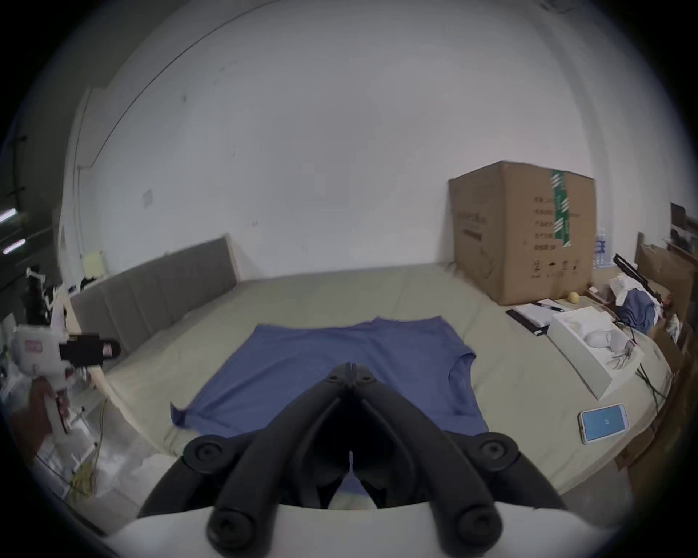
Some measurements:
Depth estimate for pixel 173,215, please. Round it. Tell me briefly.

Pixel 173,215 appears at a camera distance of 1.37 meters.

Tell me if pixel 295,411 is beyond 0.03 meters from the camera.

yes

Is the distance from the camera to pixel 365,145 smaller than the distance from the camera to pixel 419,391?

no

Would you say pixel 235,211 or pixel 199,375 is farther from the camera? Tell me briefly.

In this photo, of pixel 235,211 and pixel 199,375, the more distant one is pixel 235,211.

